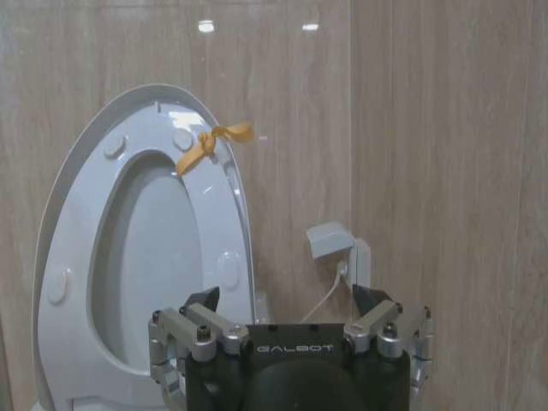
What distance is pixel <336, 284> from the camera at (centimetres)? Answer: 65.3 cm
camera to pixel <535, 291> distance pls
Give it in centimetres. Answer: 25.2 cm
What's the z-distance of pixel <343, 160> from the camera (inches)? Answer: 29.3 in
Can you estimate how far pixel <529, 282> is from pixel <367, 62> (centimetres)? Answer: 48.1 cm
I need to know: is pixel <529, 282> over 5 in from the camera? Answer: Yes
